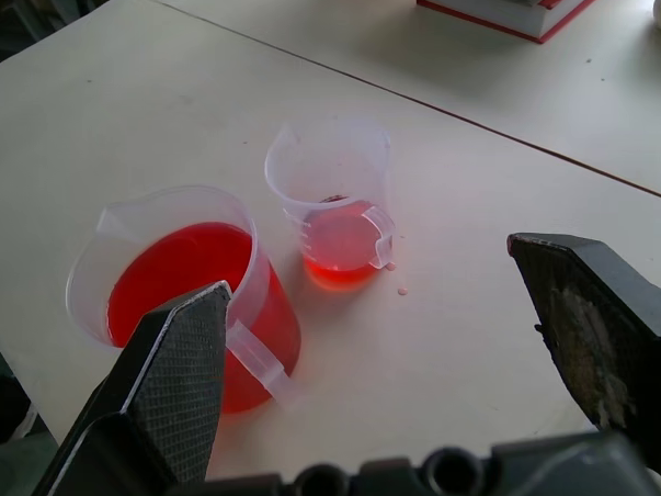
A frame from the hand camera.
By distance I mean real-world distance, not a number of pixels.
the spot at (x=285, y=418)–the spot at (x=587, y=363) distance = 18.4 cm.
the spot at (x=376, y=21)–the spot at (x=447, y=336) distance = 35.5 cm.
the spot at (x=530, y=173)–the spot at (x=127, y=215) distance = 26.2 cm.
the spot at (x=530, y=173) depth estimate = 30.7 cm.
the spot at (x=127, y=215) compared to the spot at (x=447, y=336), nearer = The spot at (x=127, y=215).
measured depth of the spot at (x=376, y=21) = 45.4 cm.
distance from camera to the spot at (x=587, y=363) = 7.4 cm.
